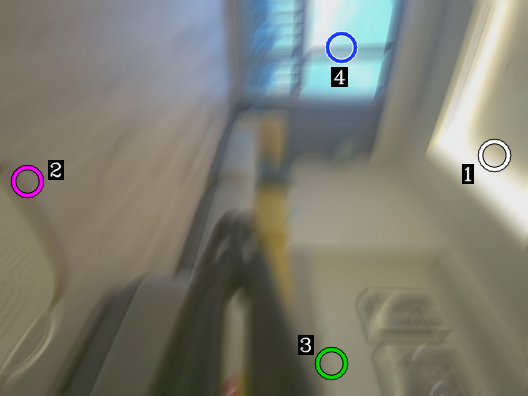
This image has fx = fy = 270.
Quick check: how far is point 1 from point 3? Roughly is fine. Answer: 2.6 metres.
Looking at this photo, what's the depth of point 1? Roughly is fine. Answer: 2.8 metres.
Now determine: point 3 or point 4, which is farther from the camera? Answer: Point 4.
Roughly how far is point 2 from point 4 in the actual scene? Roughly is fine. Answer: 4.1 metres.
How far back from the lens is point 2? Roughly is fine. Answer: 0.5 metres.
